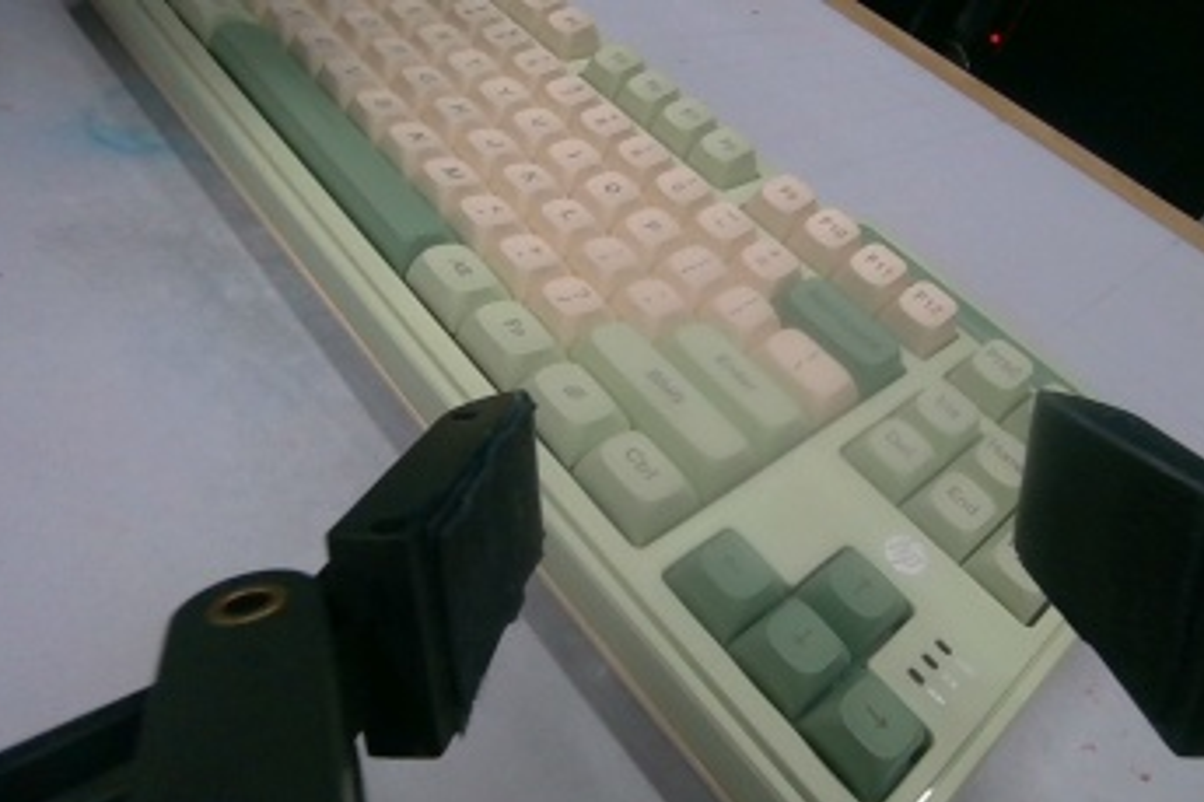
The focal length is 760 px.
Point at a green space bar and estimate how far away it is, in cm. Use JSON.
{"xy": [390, 208], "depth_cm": 19.3}
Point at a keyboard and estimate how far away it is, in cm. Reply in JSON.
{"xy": [547, 232], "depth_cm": 20.6}
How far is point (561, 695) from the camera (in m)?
0.153
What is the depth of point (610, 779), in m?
0.145
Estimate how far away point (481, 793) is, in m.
0.137
